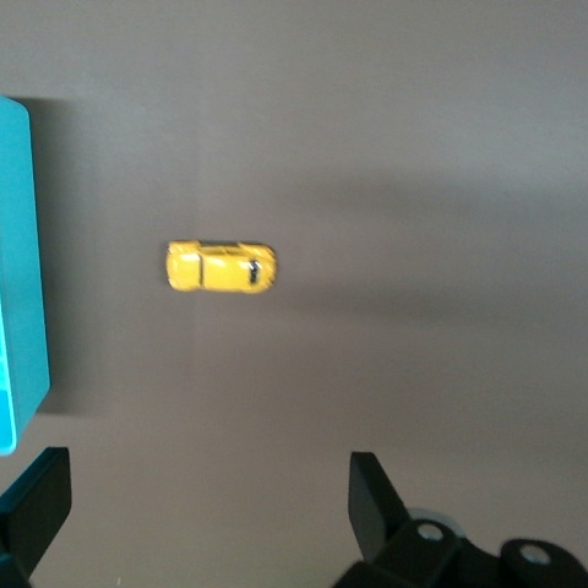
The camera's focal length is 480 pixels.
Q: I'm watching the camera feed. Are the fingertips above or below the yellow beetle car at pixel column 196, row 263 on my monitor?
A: below
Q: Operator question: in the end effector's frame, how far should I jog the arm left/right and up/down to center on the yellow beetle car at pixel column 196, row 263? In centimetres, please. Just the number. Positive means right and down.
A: (-3.2, -7.0)
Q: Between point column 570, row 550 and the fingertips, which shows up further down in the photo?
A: point column 570, row 550
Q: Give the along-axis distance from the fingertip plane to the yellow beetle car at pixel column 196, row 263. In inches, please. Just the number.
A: 11.6
